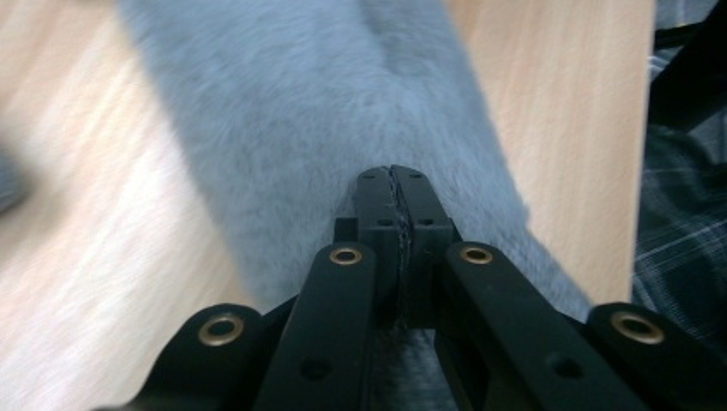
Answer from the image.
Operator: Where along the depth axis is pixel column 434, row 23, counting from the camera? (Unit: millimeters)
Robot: about 136 mm
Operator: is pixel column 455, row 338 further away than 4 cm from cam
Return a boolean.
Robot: true
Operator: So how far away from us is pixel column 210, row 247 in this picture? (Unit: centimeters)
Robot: about 11.5 cm
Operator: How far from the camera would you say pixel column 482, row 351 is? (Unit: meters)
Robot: about 0.057 m
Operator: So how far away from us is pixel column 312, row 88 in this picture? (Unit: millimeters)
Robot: about 116 mm
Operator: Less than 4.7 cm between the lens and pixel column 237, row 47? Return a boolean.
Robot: false
